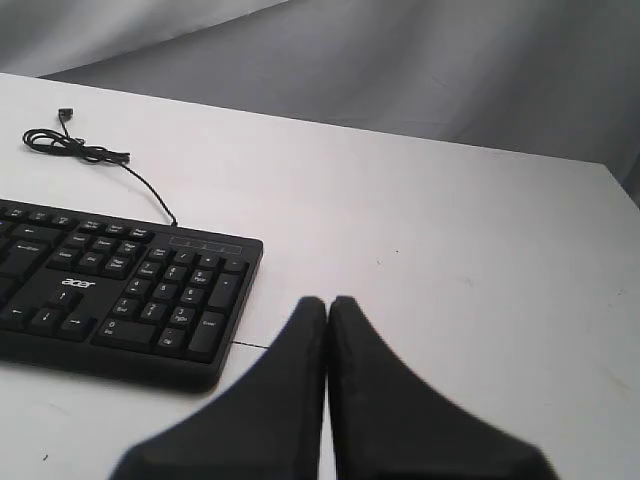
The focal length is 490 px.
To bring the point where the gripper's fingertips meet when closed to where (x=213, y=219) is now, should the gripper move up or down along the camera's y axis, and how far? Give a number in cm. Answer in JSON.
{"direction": "up", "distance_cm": 3.4}

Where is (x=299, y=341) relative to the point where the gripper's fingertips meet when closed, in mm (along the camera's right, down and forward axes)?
(-5, -11, -29)

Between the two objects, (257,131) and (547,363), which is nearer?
(547,363)

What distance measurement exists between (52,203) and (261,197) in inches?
7.52

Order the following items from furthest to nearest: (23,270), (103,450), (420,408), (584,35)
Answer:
(584,35), (23,270), (103,450), (420,408)

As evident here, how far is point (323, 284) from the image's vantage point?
403 millimetres

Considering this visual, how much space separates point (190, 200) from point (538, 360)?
0.333 meters

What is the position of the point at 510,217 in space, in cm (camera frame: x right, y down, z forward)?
(20.3, -0.2, 52.7)

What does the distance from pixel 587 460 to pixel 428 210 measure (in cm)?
27.4

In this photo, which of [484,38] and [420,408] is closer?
[420,408]

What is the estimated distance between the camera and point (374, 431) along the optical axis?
6.1 centimetres

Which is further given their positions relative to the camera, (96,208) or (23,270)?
(96,208)

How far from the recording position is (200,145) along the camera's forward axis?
0.586 meters

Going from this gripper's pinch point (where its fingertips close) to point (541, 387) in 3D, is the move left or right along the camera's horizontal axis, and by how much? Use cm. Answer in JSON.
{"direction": "right", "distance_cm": 15.1}

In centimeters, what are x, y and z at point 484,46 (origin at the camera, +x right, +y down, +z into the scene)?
(27.8, -29.1, 83.7)

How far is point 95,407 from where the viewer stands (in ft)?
0.941

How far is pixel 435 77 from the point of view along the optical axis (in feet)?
2.881

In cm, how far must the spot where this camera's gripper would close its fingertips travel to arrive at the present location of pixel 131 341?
22.1

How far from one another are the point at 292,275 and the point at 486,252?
190mm

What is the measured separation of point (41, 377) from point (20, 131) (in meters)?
0.370

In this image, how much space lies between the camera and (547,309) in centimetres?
41.0

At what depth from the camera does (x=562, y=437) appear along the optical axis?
0.309 meters

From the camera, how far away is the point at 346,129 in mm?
678

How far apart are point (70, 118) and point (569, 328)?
1.908ft

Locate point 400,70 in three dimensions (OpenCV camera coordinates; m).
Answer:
(0.145, -0.266, 0.883)

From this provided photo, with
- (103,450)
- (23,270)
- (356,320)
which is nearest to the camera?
(356,320)

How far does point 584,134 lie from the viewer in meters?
0.884
